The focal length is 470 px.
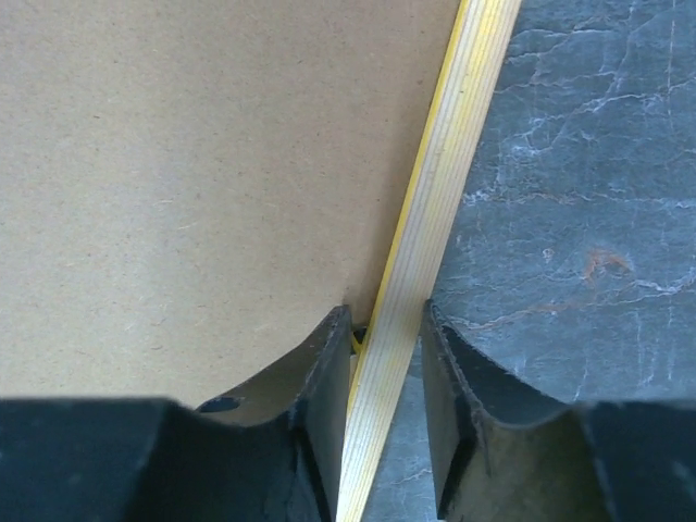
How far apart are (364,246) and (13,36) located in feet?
0.39

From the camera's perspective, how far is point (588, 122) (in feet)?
0.49

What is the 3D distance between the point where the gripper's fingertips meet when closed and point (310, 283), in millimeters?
29

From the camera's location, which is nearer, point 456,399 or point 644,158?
point 456,399

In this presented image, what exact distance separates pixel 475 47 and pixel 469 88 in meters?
0.01

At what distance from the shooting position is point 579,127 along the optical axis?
150 mm

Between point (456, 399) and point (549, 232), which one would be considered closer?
point (456, 399)

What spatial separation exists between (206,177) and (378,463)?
0.400ft

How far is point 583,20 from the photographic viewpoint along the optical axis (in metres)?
0.14

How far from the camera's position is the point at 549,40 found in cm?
14.4

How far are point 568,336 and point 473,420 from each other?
0.408ft

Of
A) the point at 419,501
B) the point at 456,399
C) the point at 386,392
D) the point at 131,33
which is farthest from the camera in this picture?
the point at 419,501

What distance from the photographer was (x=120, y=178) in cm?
15.2

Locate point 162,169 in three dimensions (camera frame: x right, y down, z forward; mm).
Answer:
(-57, -29, 152)

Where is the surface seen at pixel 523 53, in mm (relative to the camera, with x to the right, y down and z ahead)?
(56, -66, 144)

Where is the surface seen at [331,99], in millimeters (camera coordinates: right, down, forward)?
(-5, -50, 147)

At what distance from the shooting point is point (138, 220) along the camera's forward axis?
156mm

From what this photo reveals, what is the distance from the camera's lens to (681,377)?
173mm

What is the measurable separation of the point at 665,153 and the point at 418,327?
104 millimetres

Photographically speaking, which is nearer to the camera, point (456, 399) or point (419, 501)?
point (456, 399)

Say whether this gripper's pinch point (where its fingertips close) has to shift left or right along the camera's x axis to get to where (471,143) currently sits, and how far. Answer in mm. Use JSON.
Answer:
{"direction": "right", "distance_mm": 27}

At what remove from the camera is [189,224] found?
0.16 m

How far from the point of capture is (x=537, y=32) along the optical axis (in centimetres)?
14.3

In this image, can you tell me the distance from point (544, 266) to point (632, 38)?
0.260ft

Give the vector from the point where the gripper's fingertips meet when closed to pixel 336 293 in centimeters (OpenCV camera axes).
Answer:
(-1.6, -0.6, 1.4)

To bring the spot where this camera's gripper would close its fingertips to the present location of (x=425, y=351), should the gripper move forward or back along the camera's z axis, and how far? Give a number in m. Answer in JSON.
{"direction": "back", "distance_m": 0.019}

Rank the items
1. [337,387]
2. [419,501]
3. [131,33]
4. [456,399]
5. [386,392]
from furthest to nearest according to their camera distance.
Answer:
[419,501] → [386,392] → [131,33] → [337,387] → [456,399]
